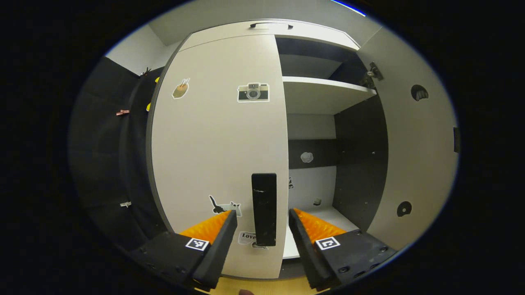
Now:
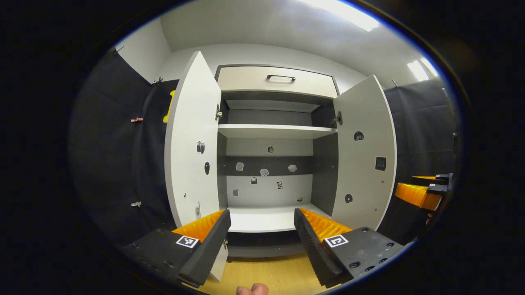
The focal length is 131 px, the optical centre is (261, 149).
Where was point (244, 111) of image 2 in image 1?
hidden
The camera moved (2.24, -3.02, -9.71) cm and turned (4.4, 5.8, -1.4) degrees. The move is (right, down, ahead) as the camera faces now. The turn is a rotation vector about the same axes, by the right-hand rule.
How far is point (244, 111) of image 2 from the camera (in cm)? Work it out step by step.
Same point in image 1: hidden, so can't triangulate
Estimated depth ~ 58.9 cm
